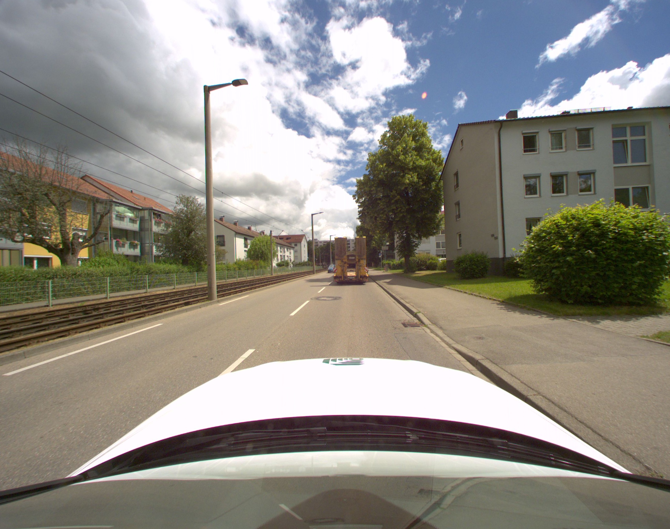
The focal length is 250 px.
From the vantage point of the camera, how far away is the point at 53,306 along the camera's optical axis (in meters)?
10.9

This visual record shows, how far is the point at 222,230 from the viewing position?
49.3 m

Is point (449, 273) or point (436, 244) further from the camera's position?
point (436, 244)

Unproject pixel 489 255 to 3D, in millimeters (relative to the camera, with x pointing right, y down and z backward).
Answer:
(9845, -506, -16439)

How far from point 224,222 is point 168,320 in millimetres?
51895

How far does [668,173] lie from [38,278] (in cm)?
3437

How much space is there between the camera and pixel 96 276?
1509cm

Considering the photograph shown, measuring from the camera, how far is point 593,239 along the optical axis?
6.04 metres

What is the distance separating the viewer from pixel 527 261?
7409mm

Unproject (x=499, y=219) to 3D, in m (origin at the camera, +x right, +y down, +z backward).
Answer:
(9.64, -2.58, -15.17)

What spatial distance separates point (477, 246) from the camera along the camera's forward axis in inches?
710

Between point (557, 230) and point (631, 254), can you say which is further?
point (557, 230)

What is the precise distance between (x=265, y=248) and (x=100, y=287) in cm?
3446

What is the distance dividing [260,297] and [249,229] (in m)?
60.3

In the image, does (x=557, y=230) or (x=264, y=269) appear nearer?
(x=557, y=230)

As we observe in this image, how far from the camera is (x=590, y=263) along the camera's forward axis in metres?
6.09

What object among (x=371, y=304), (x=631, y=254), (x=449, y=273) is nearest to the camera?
(x=631, y=254)

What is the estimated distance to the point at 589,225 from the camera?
6.14m

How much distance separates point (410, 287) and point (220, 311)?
9.81 metres

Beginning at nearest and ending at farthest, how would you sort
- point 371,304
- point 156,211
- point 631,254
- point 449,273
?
1. point 631,254
2. point 371,304
3. point 449,273
4. point 156,211

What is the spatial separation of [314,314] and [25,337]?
648cm

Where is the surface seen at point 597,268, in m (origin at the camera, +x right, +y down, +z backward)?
(6.18, 0.13, -6.02)

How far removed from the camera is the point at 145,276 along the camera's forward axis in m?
18.5
